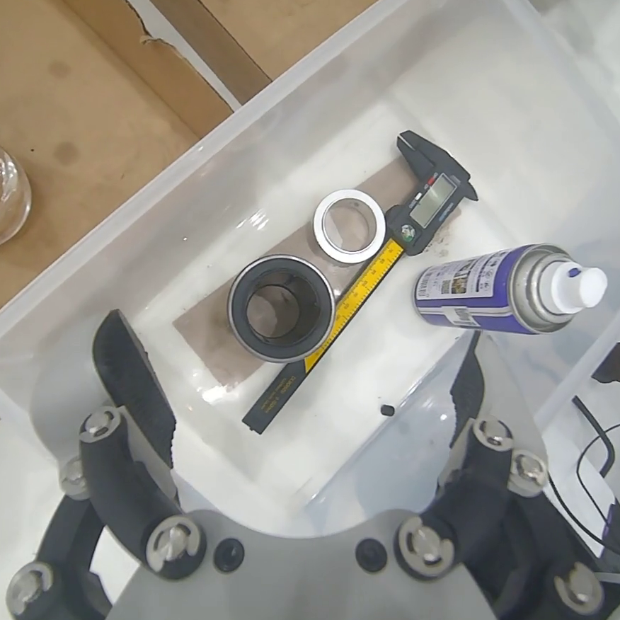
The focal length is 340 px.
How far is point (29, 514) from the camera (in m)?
0.21
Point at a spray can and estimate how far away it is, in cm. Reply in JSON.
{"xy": [531, 289], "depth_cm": 14.9}
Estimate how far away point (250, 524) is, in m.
0.23
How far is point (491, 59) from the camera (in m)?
0.18
